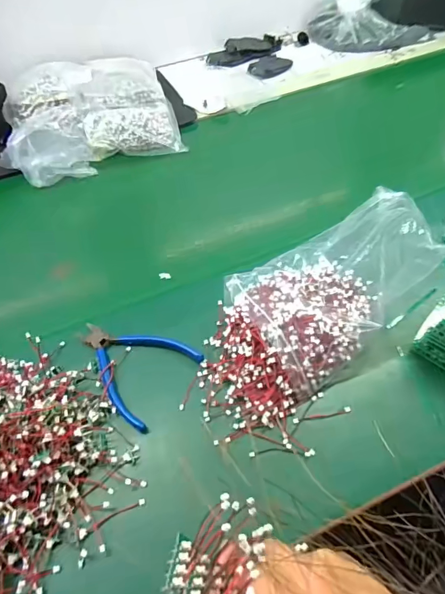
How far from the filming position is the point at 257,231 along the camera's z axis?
1.108 meters

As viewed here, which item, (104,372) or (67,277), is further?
(67,277)

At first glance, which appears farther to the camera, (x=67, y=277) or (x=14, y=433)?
(x=67, y=277)

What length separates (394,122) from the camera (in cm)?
93.7

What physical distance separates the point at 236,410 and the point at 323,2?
3.380 ft

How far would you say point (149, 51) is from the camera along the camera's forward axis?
97.5cm

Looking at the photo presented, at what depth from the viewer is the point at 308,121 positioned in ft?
3.046

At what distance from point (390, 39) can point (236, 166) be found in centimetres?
45.8

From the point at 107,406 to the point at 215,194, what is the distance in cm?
74.9

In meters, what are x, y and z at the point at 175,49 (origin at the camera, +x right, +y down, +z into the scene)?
(-0.117, -0.624, 0.984)

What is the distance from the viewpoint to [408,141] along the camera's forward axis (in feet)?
3.242

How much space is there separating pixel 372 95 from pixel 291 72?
19.1 centimetres

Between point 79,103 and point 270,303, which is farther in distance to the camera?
point 79,103

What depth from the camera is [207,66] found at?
920 millimetres

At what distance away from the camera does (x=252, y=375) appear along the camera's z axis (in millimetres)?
407

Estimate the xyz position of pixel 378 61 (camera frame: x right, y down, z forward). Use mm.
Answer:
(353, -532, 886)

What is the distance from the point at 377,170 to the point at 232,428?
86.3 cm

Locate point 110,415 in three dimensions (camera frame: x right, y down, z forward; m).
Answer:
(-0.114, 0.121, 0.407)

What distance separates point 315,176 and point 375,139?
0.531 ft

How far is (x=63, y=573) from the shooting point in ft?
1.097

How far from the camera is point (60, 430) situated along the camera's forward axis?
385 millimetres

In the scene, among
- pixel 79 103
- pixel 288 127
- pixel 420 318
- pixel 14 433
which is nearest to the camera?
pixel 14 433

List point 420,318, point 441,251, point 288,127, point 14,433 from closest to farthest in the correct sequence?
point 14,433, point 441,251, point 420,318, point 288,127
